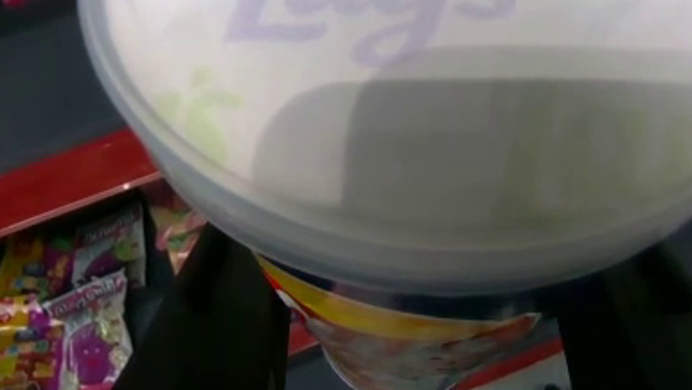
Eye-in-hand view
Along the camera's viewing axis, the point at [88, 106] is 40 centimeters out.
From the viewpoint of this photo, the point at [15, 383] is 76 centimeters away.
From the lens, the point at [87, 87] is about 41 centimeters away.
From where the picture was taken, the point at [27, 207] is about 40 centimeters away.
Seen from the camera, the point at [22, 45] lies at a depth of 45 centimeters.
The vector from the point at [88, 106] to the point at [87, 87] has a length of 2 centimeters.
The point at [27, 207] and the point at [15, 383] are 47 centimeters apart.
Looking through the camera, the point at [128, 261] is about 79 centimeters away.
